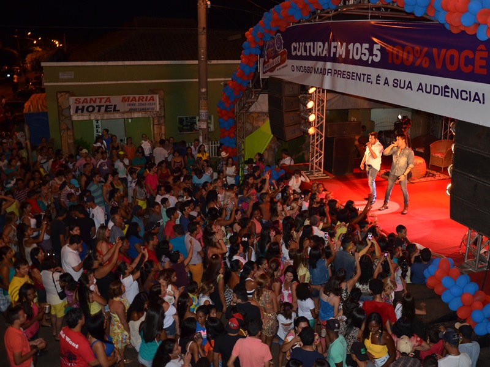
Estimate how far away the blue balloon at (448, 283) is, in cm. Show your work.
Edge pixels: (443, 277), (452, 287)
True size: about 19.0 cm
Size in pixels = sqrt((452 - 443)^2 + (287 - 277)^2) = 13 px
Focal length: about 530 px
Distance = focal length * true size / size in pixels = 530 * 19.0 / 13 = 774.6 cm
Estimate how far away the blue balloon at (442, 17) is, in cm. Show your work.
Edge pixels: (442, 10), (443, 24)
True size: about 18.3 cm
Size in pixels = sqrt((443 - 442)^2 + (24 - 10)^2) = 14 px
Distance = focal length * true size / size in pixels = 530 * 18.3 / 14 = 692.8 cm
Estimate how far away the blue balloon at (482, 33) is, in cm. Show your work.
Edge pixels: (482, 24), (482, 41)
True size: about 19.6 cm
Size in pixels = 41 - 24 = 17 px
Distance = focal length * true size / size in pixels = 530 * 19.6 / 17 = 611.1 cm
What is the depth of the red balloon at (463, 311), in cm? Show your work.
Edge pixels: (456, 311), (471, 311)
True size: about 21.8 cm
Size in pixels = 471 - 456 = 15 px
Distance = focal length * true size / size in pixels = 530 * 21.8 / 15 = 770.3 cm
